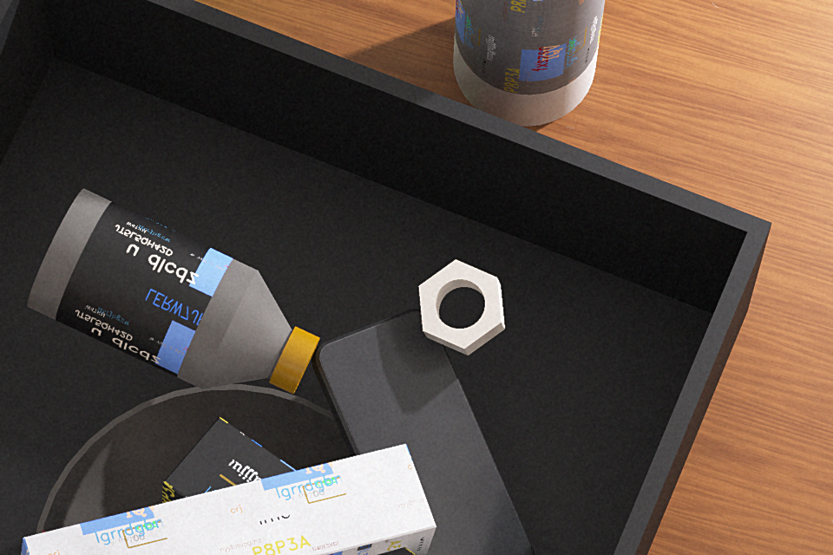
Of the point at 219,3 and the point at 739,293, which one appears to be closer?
the point at 739,293

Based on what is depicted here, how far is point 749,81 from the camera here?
6.065 ft

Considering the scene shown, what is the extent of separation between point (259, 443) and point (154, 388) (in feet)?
0.24

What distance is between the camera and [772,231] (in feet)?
5.96

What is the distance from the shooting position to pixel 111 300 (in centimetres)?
164.2

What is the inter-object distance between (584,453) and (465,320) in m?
0.09

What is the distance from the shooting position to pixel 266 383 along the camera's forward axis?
177.9 cm

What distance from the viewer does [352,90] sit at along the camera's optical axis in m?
1.73

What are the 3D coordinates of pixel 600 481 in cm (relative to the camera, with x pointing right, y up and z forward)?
(9.3, -10.4, 176.1)

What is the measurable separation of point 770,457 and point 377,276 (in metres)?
0.22

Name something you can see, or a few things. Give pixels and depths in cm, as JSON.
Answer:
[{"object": "nut", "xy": [449, 282], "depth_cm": 169.2}]

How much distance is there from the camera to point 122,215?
1.66m

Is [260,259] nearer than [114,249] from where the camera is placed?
No

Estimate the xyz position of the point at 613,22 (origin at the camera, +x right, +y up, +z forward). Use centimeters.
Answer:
(10.5, 13.7, 186.1)

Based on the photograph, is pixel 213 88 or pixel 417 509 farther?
pixel 213 88

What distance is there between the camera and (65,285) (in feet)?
5.39

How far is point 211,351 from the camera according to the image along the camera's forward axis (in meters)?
1.64

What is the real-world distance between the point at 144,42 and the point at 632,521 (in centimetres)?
36.8
